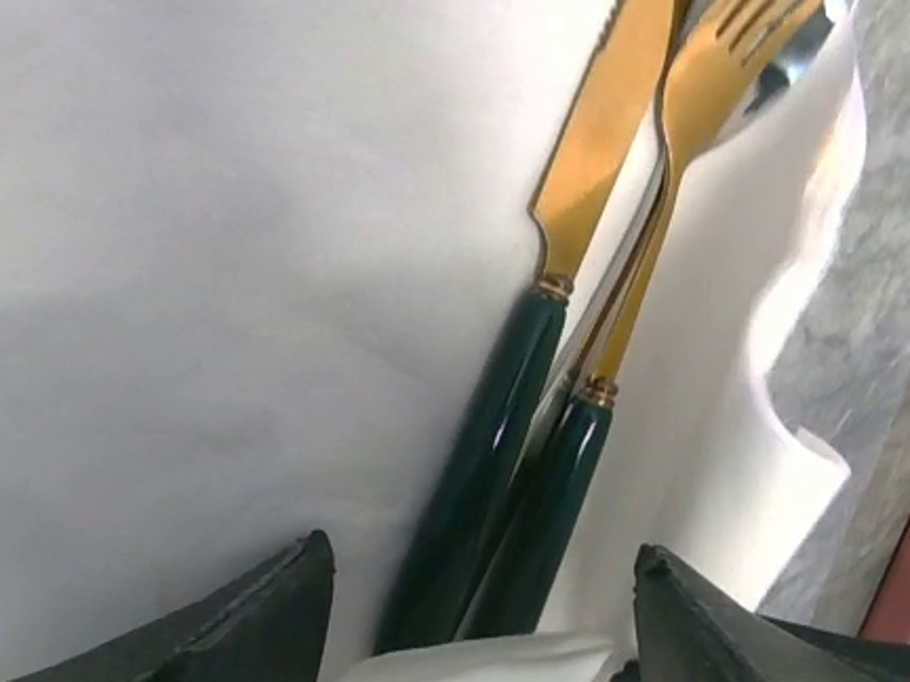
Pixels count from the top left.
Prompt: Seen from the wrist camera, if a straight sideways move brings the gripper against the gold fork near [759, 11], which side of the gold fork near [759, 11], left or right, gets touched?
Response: Left.

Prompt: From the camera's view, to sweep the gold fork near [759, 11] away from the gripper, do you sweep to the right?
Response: Yes.

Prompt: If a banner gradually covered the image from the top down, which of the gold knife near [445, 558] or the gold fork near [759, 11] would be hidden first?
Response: The gold fork.

